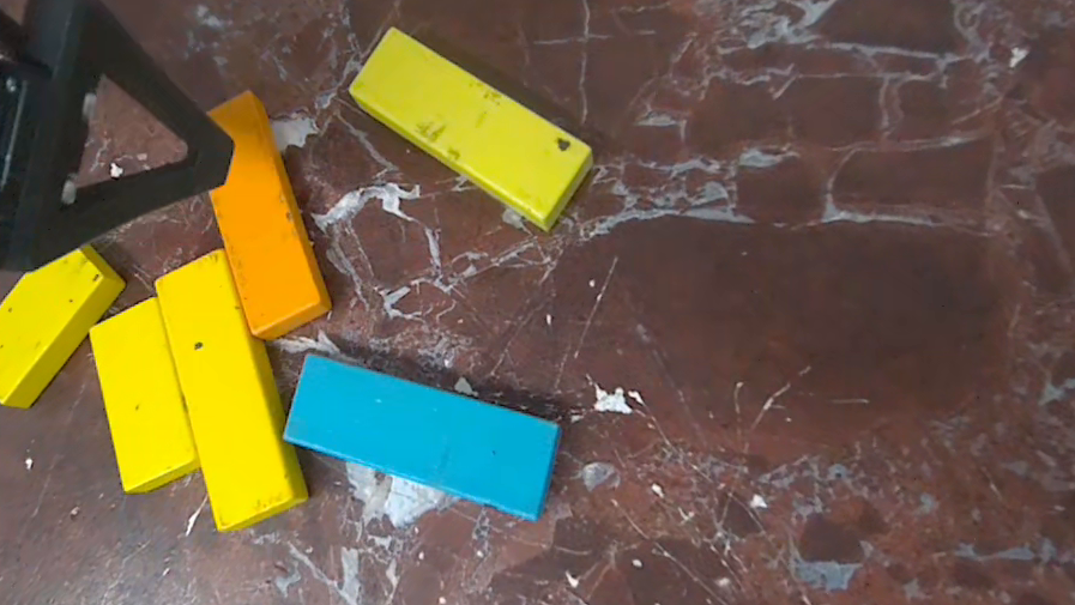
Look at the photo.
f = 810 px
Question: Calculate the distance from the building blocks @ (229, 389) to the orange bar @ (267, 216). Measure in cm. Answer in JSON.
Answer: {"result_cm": 6.0}

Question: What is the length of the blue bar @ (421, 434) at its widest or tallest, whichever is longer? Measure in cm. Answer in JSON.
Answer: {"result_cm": 9.0}

